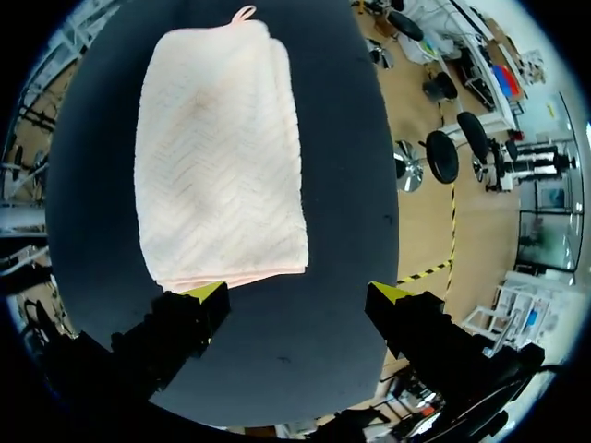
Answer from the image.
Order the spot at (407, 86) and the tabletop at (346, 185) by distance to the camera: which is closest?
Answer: The tabletop at (346, 185) is closest.
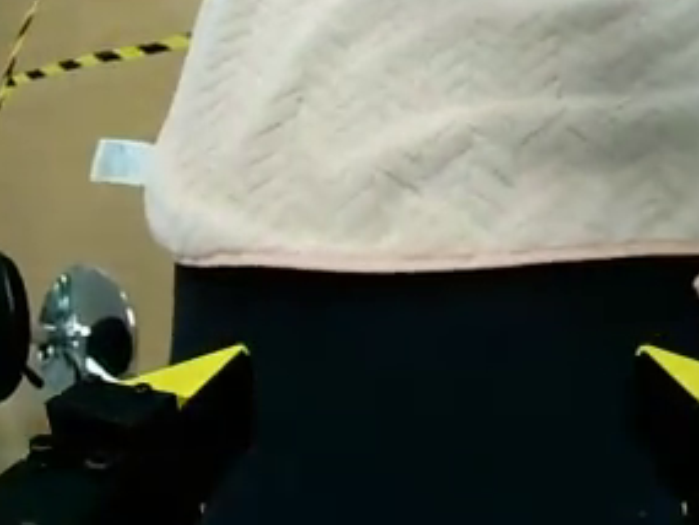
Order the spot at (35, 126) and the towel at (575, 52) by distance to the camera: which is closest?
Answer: The towel at (575, 52) is closest.
